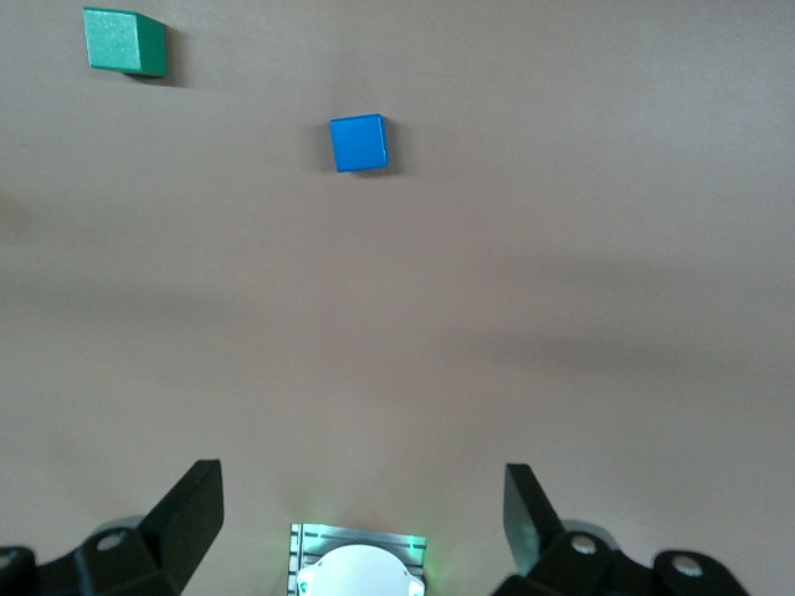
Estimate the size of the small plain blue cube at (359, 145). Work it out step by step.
Actual size ≈ 5.0 cm
Edges: (355, 115), (363, 169)
Size in the image = sqrt((363 - 355)^2 + (169 - 115)^2) = 55 px
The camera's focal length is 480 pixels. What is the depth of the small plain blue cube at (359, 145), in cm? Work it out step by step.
Distance from the camera = focal length * actual size / size in the image = 480 * 5.0 / 55 = 43.6 cm
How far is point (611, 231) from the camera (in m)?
0.532
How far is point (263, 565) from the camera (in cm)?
69.7
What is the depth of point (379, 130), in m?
0.457
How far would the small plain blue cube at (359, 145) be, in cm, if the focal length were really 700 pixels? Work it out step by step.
Distance from the camera = focal length * actual size / size in the image = 700 * 5.0 / 55 = 63.6 cm
